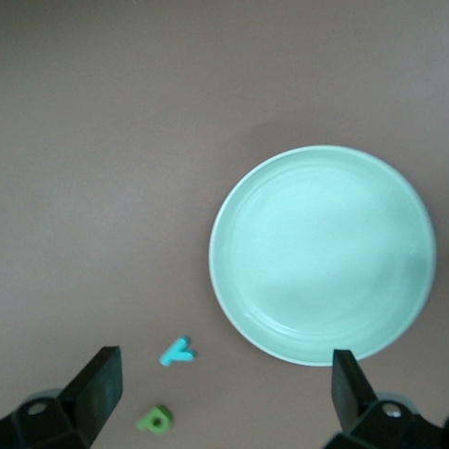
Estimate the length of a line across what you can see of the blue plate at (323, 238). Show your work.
Actual size ≈ 19.9 cm
Opposite edges: (211, 280), (431, 230)
Apparent size = √((431 − 211)² + (280 − 230)²) = 226 px
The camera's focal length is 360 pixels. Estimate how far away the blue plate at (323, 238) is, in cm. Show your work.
Distance from the camera = focal length × actual size ÷ apparent size = 360 × 19.9 ÷ 226 = 31.7 cm
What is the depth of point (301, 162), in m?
0.323
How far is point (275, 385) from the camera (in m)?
0.362
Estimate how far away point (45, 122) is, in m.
0.354
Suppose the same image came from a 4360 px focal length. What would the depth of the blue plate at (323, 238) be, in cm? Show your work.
Distance from the camera = focal length × actual size ÷ apparent size = 4360 × 19.9 ÷ 226 = 383.9 cm
